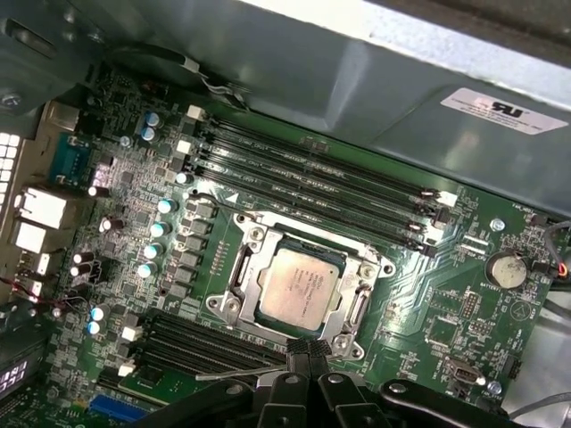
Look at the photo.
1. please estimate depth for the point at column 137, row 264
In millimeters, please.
220 mm
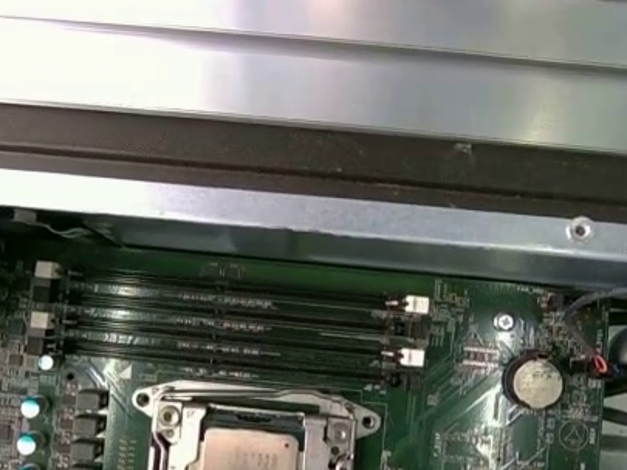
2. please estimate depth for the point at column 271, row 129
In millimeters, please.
111 mm
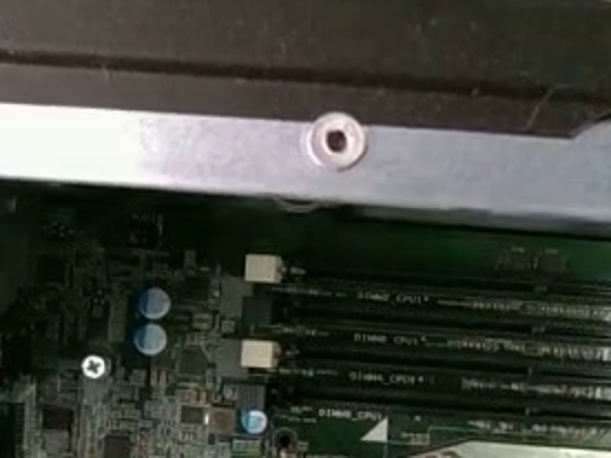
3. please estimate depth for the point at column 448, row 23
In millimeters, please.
75 mm
